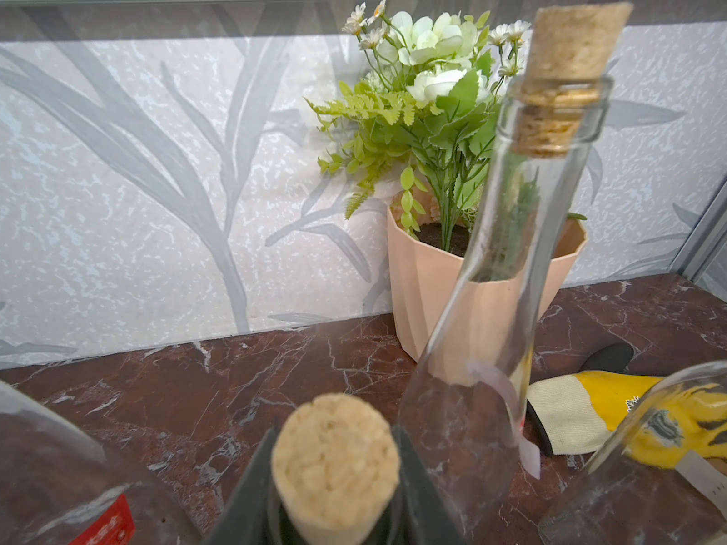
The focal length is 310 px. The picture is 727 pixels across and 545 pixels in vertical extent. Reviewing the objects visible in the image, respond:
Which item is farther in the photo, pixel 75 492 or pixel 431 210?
pixel 431 210

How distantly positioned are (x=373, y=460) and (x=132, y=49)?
0.392 metres

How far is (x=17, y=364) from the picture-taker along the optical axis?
0.398 meters

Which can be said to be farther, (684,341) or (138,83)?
(684,341)

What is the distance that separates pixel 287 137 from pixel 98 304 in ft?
1.113

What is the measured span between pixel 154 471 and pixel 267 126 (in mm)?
368

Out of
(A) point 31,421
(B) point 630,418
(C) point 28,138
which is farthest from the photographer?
(C) point 28,138

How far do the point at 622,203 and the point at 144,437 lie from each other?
2.474 ft

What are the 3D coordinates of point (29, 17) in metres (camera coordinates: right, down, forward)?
(-0.298, -0.213, 0.246)

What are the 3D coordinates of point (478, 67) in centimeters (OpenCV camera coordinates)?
(9.7, -16.4, 27.0)

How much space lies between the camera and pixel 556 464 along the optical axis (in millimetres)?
328

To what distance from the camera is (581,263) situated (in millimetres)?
587

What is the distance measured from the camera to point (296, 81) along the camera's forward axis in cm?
32.9

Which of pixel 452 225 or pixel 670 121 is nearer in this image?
pixel 452 225

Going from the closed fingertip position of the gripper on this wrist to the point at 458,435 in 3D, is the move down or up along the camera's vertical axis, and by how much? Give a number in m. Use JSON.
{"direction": "down", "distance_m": 0.028}

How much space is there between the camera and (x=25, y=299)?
364 mm

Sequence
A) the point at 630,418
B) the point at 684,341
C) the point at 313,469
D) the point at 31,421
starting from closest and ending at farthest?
the point at 313,469 < the point at 31,421 < the point at 630,418 < the point at 684,341

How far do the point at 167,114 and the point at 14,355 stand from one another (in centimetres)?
40.9

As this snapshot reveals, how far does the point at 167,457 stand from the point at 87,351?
248 millimetres

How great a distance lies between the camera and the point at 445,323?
0.496 feet

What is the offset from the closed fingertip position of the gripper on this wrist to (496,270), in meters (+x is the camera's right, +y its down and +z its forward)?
(0.060, -0.051, 0.031)

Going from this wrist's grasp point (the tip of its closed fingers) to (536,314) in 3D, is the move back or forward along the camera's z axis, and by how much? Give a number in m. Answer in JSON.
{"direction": "forward", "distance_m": 0.041}

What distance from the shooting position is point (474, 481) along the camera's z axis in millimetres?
175

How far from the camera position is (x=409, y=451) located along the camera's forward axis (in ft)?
0.270

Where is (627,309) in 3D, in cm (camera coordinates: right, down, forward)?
(41.1, 5.3, 51.8)

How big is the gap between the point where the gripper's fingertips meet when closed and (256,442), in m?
0.285

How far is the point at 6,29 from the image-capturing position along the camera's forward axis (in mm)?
245
